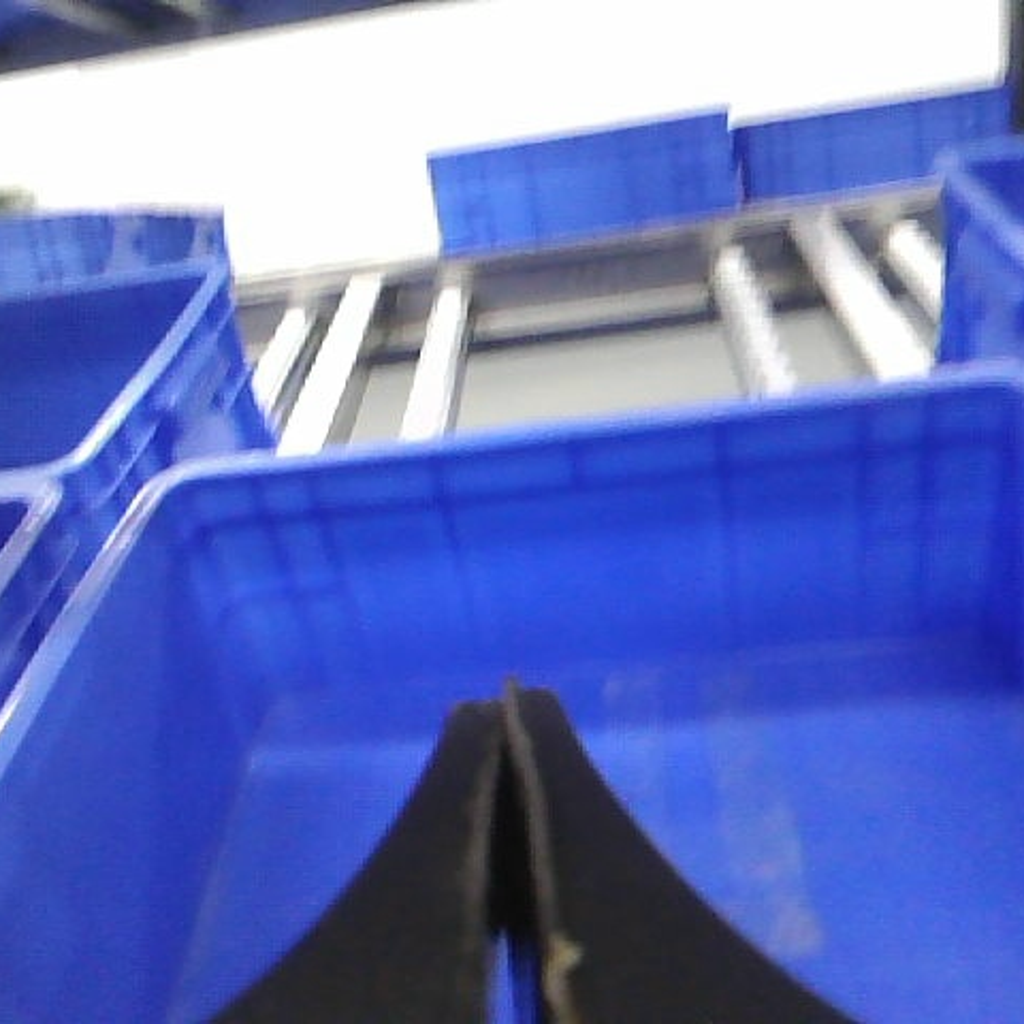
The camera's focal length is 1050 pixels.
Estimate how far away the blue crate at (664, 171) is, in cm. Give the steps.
Physical size ~ 42.0 cm
Edge pixels: (439, 207), (732, 163)
Size in the image = sqrt((732 - 439)**2 + (207 - 163)**2) = 296 px
Depth = focal length * physical size / size in the image = 1050 * 42.0 / 296 = 149.0 cm
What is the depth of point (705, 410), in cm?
49.7
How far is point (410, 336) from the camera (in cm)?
118.2
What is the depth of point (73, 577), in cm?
54.0
